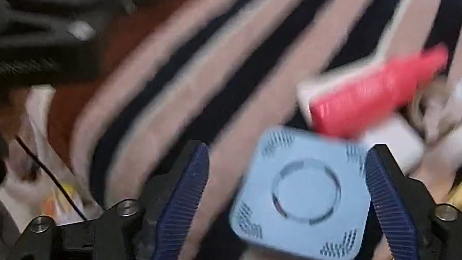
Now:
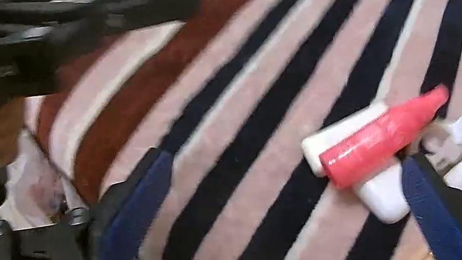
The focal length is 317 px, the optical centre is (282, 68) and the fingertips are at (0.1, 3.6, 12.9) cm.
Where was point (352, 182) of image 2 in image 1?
[347, 129]
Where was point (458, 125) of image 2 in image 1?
[460, 86]
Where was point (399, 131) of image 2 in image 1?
[399, 87]
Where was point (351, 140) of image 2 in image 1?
[348, 90]
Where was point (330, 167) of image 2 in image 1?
[325, 113]
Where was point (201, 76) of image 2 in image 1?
[191, 20]
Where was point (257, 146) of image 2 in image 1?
[247, 91]
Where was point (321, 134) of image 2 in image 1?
[317, 81]
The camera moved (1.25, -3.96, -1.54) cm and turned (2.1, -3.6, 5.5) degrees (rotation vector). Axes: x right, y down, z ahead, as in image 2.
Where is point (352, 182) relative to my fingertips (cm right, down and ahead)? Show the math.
In image 1: (347, 129)
Lens distortion: too large to triangulate
Estimated depth ≈ 21.9 cm
Right of the camera ≈ 5.1 cm
Down from the camera ≈ 8.4 cm
Offset = (right, down, depth) − fingertips = (5.1, 8.4, 21.9) − (0.1, 3.6, 12.9) = (5.0, 4.8, 9.0) cm
Between the fingers? no
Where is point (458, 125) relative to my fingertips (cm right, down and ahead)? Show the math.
In image 1: (460, 86)
Lens distortion: too large to triangulate
Estimated depth ≈ 25.0 cm
Right of the camera ≈ 15.8 cm
Down from the camera ≈ 5.1 cm
Offset = (right, down, depth) − fingertips = (15.8, 5.1, 25.0) − (0.1, 3.6, 12.9) = (15.7, 1.5, 12.1) cm
Between the fingers? no
